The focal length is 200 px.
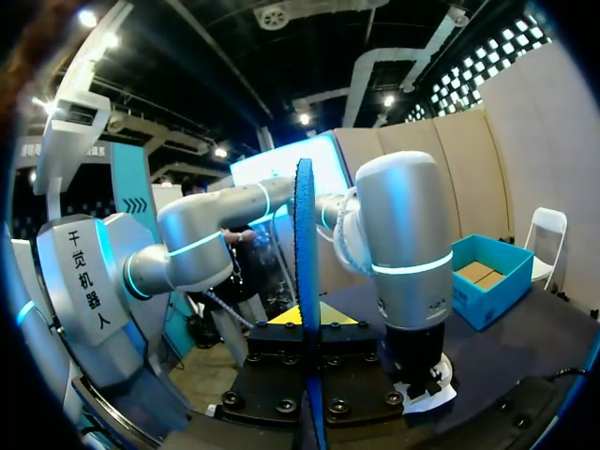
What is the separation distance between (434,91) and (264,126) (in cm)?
478.0

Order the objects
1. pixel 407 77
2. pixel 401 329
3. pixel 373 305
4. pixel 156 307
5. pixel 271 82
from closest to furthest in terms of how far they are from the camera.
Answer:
pixel 401 329
pixel 156 307
pixel 373 305
pixel 271 82
pixel 407 77

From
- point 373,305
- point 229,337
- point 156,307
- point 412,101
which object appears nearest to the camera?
point 156,307

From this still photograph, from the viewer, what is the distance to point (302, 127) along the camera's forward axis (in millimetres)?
5242

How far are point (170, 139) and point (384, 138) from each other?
4607 mm

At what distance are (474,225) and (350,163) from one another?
188.5cm

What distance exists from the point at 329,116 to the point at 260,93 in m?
2.316

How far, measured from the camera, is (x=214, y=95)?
117.66 inches

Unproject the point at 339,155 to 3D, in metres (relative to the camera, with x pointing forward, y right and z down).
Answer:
(1.827, 0.260, -0.740)

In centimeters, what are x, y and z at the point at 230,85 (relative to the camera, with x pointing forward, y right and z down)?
(295.2, -169.1, -294.6)

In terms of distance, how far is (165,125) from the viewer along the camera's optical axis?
9.736 ft

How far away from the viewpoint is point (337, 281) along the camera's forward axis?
2207 mm

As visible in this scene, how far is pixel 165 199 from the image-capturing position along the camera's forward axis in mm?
2547

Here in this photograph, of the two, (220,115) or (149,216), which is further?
(220,115)

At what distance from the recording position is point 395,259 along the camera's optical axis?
0.178m

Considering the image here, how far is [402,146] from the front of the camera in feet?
6.818

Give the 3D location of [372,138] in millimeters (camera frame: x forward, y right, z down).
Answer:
(2058, 693, -1079)

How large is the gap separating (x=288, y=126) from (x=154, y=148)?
3.760 metres

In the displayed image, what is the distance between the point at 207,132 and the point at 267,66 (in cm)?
232.9

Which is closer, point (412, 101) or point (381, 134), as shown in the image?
point (381, 134)

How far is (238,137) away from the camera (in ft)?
15.784

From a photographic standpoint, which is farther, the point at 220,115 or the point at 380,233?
the point at 220,115

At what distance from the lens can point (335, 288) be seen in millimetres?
2250
